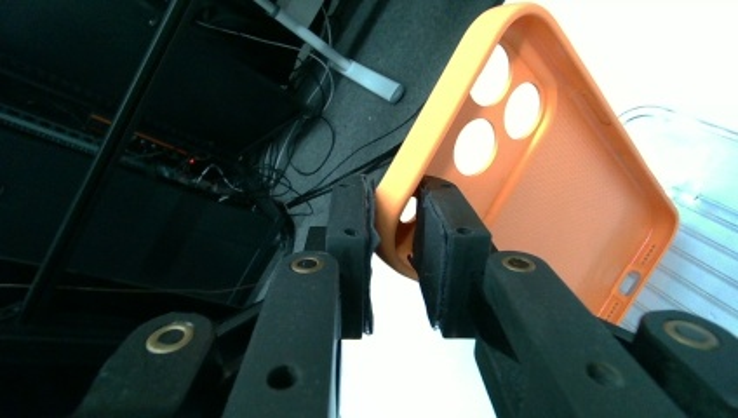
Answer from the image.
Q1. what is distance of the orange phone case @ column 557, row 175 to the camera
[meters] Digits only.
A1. 0.147

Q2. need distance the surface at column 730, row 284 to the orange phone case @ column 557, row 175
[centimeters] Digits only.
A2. 9.1

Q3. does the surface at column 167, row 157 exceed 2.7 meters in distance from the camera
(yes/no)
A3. No.

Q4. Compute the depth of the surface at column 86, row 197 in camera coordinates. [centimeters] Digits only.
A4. 77.3

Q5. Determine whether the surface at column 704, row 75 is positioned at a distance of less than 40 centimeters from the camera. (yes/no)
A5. Yes.

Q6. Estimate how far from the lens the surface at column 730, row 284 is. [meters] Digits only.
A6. 0.158

